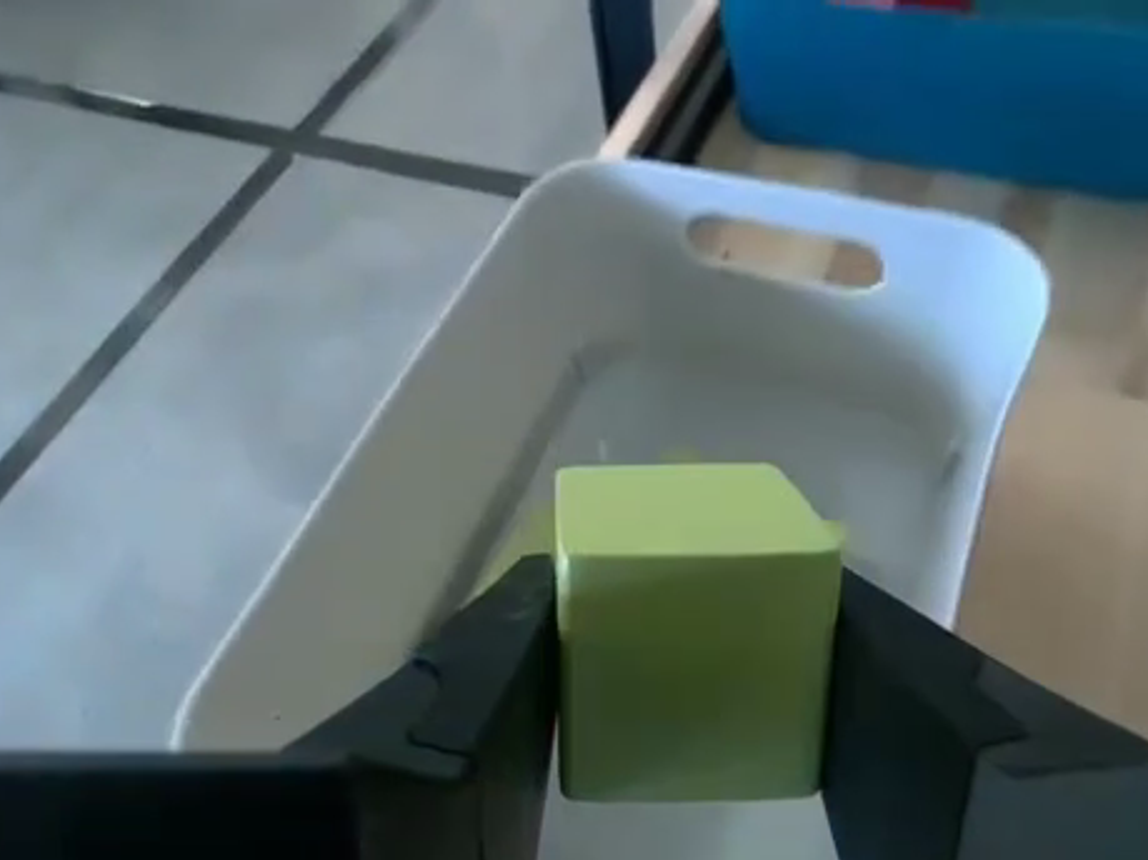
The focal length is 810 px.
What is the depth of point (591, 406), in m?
0.279
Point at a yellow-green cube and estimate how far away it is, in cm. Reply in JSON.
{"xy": [694, 628], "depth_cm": 8.5}
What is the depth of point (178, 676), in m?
1.191
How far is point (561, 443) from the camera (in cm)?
27.2
